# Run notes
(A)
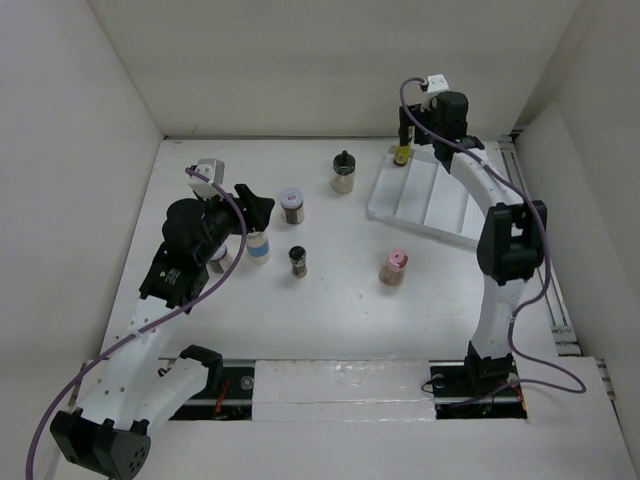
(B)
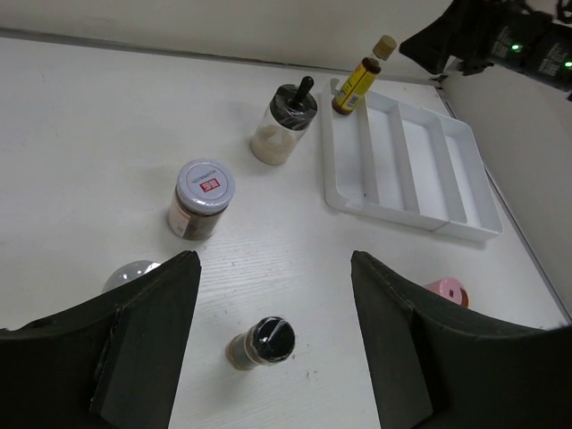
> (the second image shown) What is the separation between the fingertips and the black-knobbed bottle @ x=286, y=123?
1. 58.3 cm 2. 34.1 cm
2
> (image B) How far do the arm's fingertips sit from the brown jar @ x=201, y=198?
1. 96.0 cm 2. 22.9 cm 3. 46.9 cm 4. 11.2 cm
2
